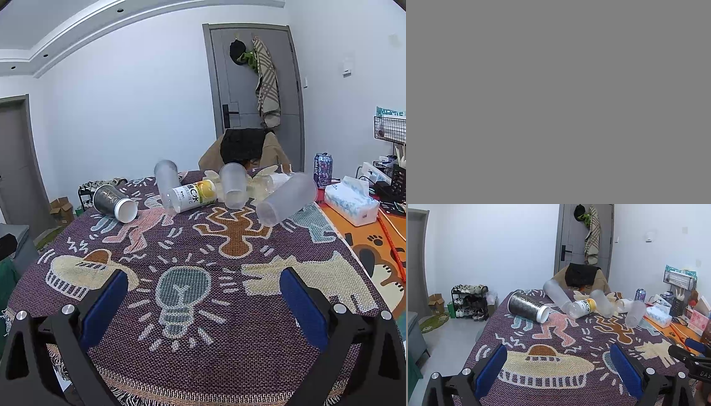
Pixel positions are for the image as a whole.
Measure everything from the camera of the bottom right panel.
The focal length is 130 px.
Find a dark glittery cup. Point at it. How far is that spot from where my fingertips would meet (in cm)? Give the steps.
Where the fingertips would meet: pixel (557, 341), depth ≈ 13.1 cm
Dark glittery cup: pixel (527, 306), depth ≈ 42.9 cm
Ahead = object depth - fingertip depth = 42.9 - 13.1 = 29.8 cm
Right of the fingertips ≈ -10.2 cm
Down from the fingertips ≈ -4.2 cm
Total distance = sqrt(ahead^2 + right^2 + down^2) = sqrt(29.8^2 + (-10.2)^2 + (-4.2)^2) = 31.8 cm
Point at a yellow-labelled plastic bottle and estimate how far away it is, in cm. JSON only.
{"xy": [582, 308], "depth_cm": 47.4}
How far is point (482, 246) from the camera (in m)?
1.56
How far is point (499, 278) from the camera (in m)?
1.80
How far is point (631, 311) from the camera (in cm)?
46.5
